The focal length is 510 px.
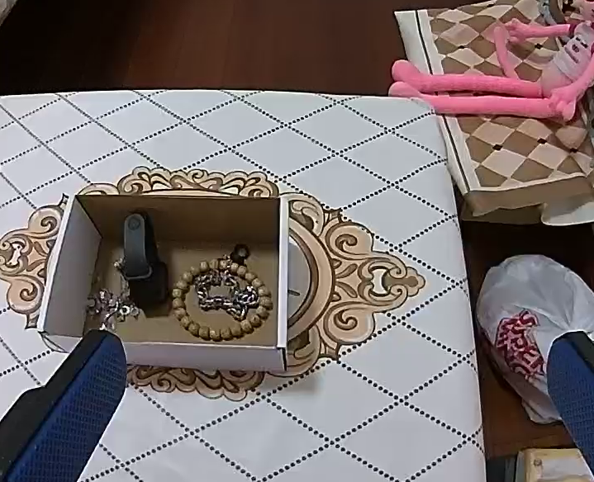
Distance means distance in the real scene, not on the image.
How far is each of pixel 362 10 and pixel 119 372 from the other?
1.390 metres

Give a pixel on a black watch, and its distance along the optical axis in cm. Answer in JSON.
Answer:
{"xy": [141, 260], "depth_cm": 38.9}

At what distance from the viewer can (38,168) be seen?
19.43 inches

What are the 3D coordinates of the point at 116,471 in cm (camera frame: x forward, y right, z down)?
(35.6, -14.4, 18.4)

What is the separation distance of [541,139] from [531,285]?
0.819ft

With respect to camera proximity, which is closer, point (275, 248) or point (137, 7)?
point (275, 248)

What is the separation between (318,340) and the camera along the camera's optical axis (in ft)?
1.351

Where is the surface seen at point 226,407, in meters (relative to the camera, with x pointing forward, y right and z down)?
(0.385, -0.056, 0.131)

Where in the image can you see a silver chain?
(224, 293)

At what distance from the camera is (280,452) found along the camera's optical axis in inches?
14.48

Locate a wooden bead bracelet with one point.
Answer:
(182,302)

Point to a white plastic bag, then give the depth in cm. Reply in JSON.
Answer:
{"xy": [537, 314], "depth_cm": 71.2}

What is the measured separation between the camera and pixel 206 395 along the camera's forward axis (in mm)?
389

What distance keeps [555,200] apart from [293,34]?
0.820 meters

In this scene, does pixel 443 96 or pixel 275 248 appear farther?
pixel 443 96

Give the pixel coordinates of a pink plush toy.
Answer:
(546, 59)

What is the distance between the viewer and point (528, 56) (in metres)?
0.879

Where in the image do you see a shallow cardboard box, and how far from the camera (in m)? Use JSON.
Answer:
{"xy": [54, 273], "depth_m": 0.360}

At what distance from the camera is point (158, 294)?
406 mm

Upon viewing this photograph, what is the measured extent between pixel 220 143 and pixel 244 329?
200 mm

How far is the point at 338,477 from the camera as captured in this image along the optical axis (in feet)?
1.175

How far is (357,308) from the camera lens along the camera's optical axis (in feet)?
1.390

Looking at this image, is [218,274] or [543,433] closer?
[218,274]
